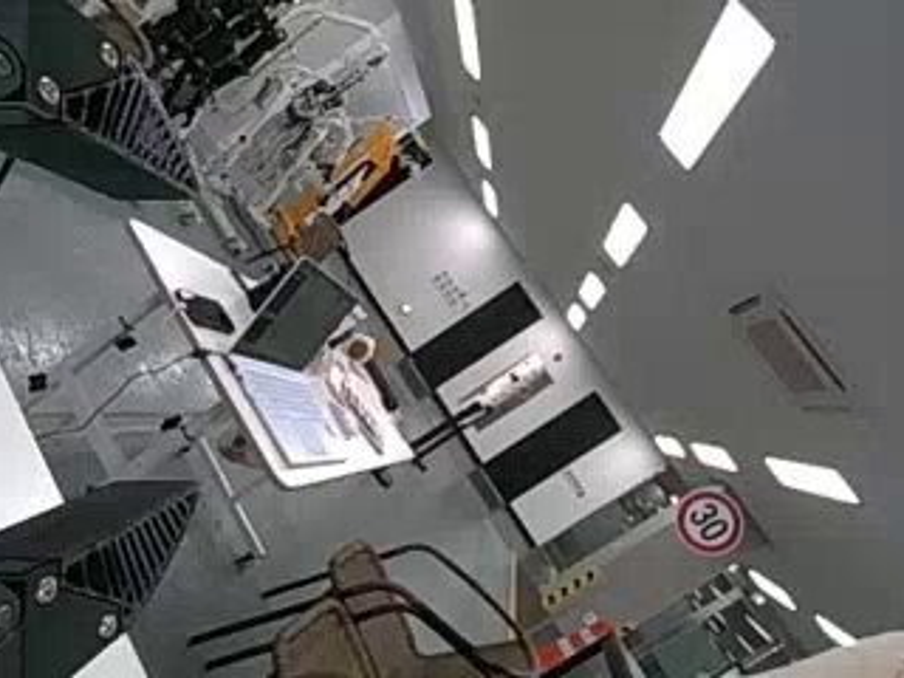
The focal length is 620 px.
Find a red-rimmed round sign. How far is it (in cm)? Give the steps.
Location: (710, 524)
Edge pixels: (676, 522), (744, 522)
Apparent span = 744 - 676 = 68 px
Actual span ≈ 47.0 cm
Depth = focal length × actual span / apparent span = 620 × 47.0 / 68 = 428.5 cm
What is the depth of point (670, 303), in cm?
525.7
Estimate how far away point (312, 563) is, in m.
2.682
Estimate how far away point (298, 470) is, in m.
1.120
